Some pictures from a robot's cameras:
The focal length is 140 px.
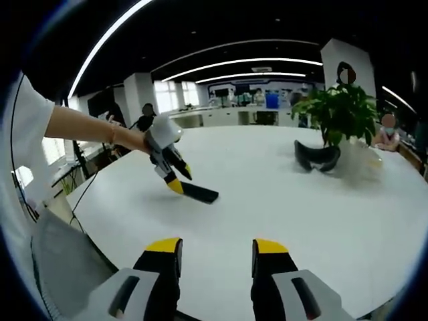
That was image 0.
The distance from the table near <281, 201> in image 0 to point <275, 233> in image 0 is 97 mm.
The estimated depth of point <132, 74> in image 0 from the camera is 2664 mm.
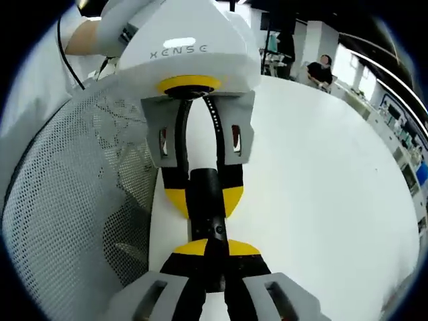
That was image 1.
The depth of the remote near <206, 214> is 144 mm.
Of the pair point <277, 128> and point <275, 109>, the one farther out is point <275, 109>.
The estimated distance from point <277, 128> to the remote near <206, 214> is 244 mm.
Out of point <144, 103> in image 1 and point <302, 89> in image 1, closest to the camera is point <144, 103> in image 1.
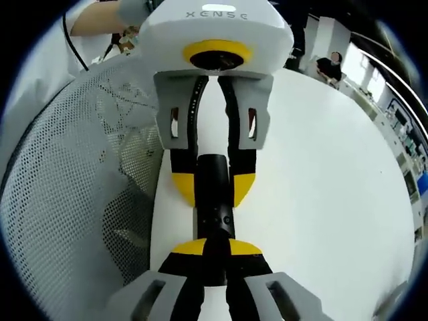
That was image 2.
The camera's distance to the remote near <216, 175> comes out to 157 mm.
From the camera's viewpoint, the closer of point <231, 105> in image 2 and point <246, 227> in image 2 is point <231, 105> in image 2.
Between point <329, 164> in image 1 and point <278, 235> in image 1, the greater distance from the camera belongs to point <329, 164> in image 1.
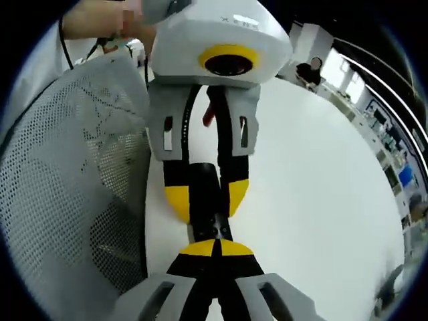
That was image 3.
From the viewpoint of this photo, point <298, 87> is 644 mm away.
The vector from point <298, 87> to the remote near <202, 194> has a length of 898 mm.
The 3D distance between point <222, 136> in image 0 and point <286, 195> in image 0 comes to 621 mm.
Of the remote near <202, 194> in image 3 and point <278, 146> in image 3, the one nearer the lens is the remote near <202, 194> in image 3.
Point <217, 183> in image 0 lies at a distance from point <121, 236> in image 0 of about 298 mm.
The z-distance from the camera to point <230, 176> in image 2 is 128 mm.
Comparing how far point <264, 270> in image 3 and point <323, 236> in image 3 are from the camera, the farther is point <323, 236> in image 3.
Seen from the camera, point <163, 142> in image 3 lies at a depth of 103 mm.
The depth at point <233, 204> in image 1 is 139 mm.
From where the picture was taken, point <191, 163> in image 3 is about 188 mm away.
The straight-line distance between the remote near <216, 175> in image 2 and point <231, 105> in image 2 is 81 mm.
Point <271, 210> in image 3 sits 164 mm from the camera.
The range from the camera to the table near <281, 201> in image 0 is 300 mm.
